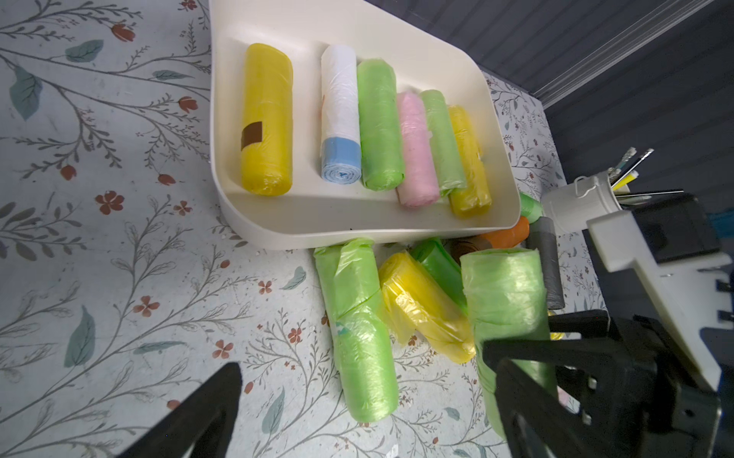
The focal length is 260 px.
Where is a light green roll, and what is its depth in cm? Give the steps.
Position in the image: (383, 164)
Opposite edges: (377, 59), (384, 190)
Size in the image = √((384 − 377)² + (190 − 59)²) = 131 px
Actual size ≈ 14.6 cm
Distance = focal length × actual size ÷ size in the image = 260 × 14.6 ÷ 131 = 29.0 cm
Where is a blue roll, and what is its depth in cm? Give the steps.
Position in the image: (340, 150)
Opposite edges: (341, 137), (341, 184)
Size in the image = 184 − 137 = 47 px
Actual size ≈ 4.7 cm
Distance = focal length × actual size ÷ size in the image = 260 × 4.7 ÷ 47 = 26.0 cm
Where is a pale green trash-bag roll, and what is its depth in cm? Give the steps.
Position in the image: (345, 263)
Opposite edges: (332, 336), (386, 326)
Size in the image = √((386 − 332)² + (336 − 326)²) = 55 px
Actual size ≈ 4.9 cm
Distance = focal length × actual size ÷ size in the image = 260 × 4.9 ÷ 55 = 23.2 cm
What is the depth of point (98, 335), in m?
0.173
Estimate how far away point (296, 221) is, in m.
0.261
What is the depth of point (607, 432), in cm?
13.1
